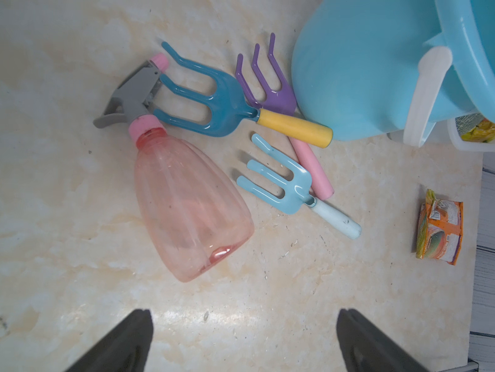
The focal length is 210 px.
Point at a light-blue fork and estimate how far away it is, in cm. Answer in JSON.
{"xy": [285, 187], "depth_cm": 27.2}
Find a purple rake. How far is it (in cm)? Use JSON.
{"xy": [270, 94], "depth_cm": 27.0}
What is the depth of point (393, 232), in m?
0.39
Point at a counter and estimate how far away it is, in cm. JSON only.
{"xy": [30, 192], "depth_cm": 17.3}
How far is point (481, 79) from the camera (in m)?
0.14
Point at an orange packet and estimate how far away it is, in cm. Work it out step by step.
Position in the image: (438, 228)
Endpoints: (434, 259), (446, 200)
Apparent size = √((446 - 434)² + (259 - 200)²) = 60 px
Actual size ≈ 11.6 cm
Distance from the camera = focal length × actual size / apparent size = 210 × 11.6 / 60 = 40.6 cm
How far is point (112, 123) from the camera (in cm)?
19.4
